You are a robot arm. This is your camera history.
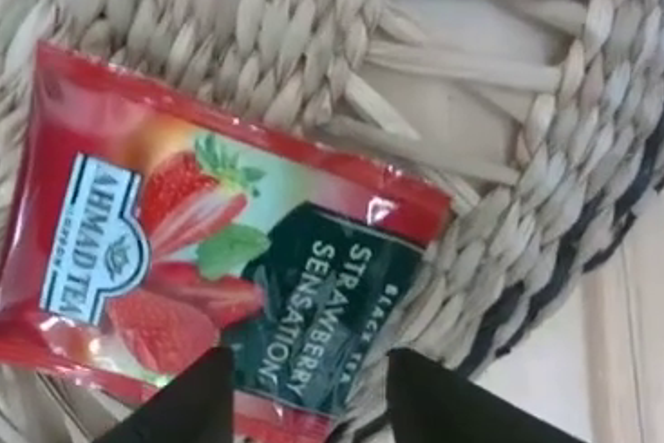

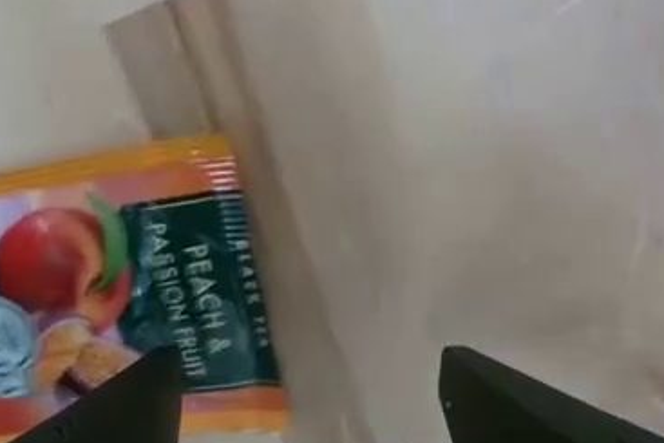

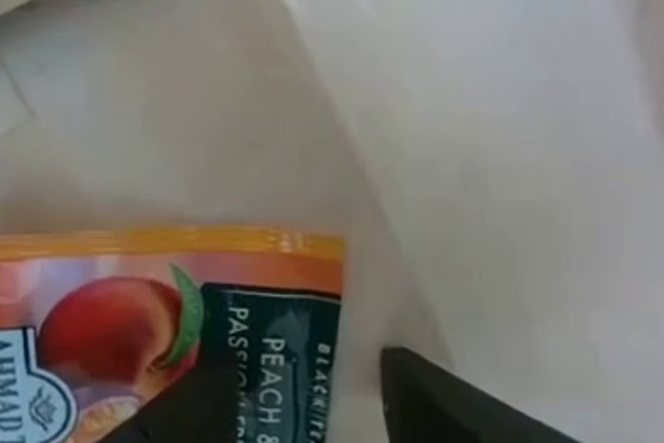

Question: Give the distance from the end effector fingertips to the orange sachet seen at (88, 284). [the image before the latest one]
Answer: 1.8 in.

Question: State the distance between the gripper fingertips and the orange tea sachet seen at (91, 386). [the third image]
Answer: 1.6 in.

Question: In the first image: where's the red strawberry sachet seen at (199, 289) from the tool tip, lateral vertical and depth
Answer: 0.8 in to the left; 0.5 in up; 0.2 in forward.

